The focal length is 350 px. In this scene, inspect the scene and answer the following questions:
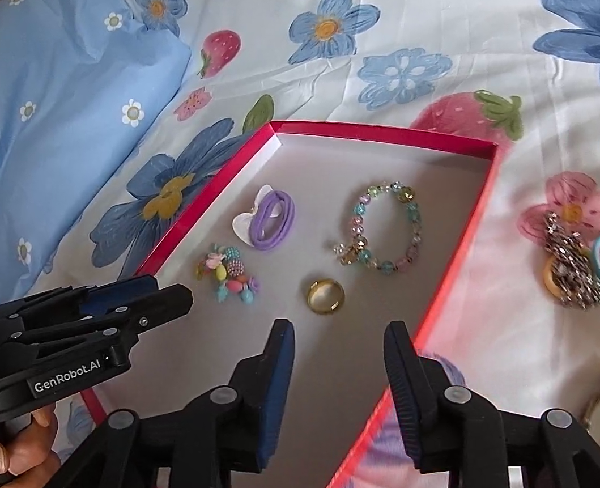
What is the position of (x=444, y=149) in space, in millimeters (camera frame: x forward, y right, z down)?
(218, 98, -65)

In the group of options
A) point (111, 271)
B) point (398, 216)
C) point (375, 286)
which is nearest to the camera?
point (375, 286)

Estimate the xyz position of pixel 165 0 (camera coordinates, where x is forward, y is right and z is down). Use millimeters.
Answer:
(545, -289, -489)

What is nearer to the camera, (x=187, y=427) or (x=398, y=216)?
(x=187, y=427)

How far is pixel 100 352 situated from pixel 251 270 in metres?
0.135

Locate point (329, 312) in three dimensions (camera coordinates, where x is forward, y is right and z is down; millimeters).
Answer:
(198, 17, 39)

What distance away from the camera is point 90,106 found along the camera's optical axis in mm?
523

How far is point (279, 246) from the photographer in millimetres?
249

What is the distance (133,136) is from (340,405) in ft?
1.931

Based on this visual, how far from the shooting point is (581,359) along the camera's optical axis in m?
0.124

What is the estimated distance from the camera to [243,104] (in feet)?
1.547

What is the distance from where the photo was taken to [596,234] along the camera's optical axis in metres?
0.156

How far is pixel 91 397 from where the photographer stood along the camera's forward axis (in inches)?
8.34

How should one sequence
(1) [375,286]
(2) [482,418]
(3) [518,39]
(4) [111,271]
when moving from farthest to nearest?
(4) [111,271], (3) [518,39], (1) [375,286], (2) [482,418]

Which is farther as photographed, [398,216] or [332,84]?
[332,84]

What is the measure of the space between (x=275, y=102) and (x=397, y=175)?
25.9 cm

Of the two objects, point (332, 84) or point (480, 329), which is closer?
point (480, 329)

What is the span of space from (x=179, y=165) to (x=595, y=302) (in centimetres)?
46.6

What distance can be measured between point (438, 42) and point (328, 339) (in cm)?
36.6

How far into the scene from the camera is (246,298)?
227mm

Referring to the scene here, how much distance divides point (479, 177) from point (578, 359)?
0.128 meters

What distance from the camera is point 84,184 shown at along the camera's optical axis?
20.55 inches

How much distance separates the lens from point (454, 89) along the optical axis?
0.296 metres
